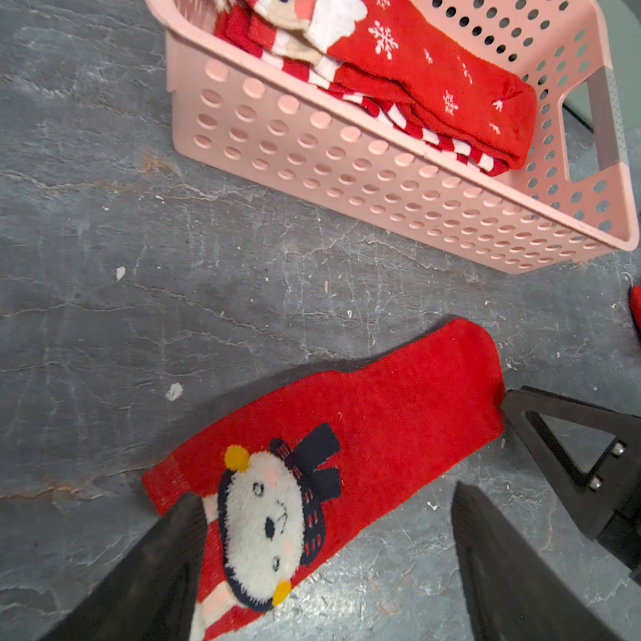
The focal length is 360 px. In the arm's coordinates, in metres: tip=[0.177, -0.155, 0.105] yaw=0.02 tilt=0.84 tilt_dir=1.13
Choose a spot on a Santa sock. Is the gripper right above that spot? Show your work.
Santa sock: pixel (298, 470)
Where the gripper would land: (252, 473)
Error right in the picture ≈ 0.025 m
Error up in the picture ≈ -0.001 m
Picture right, in the arm's axes = (cos(yaw), sin(yaw)) = (cos(0.02), sin(0.02)) = (1.000, 0.020)
Picture up, in the arm's axes = (-sin(yaw), cos(yaw)) = (-0.020, 1.000)
Move = error right · picture right + error up · picture up = 0.025 · (1.000, 0.020) + (-0.001) · (-0.020, 1.000) = (0.025, -0.001) m
Goal = tip + move = (0.177, -0.155) + (0.025, -0.001) = (0.202, -0.156) m
Distance to move = √(0.025² + (-0.001)²) = 0.025 m
Lined up (within 0.02 m)? 0.025 ≥ 0.02, so no
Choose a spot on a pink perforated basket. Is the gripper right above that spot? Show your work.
Pink perforated basket: pixel (255, 123)
Where the gripper would land: (252, 473)
Error right in the picture ≈ -0.015 m
Error up in the picture ≈ 0.142 m
Picture right, in the arm's axes = (cos(yaw), sin(yaw)) = (cos(0.02), sin(0.02)) = (1.000, 0.020)
Picture up, in the arm's axes = (-sin(yaw), cos(yaw)) = (-0.020, 1.000)
Move = error right · picture right + error up · picture up = -0.015 · (1.000, 0.020) + 0.142 · (-0.020, 1.000) = (-0.018, 0.142) m
Goal = tip + move = (0.177, -0.155) + (-0.018, 0.142) = (0.159, -0.013) m
Distance to move = √((-0.018)² + 0.142²) = 0.143 m
Lined up (within 0.02 m)? 0.143 ≥ 0.02, so no
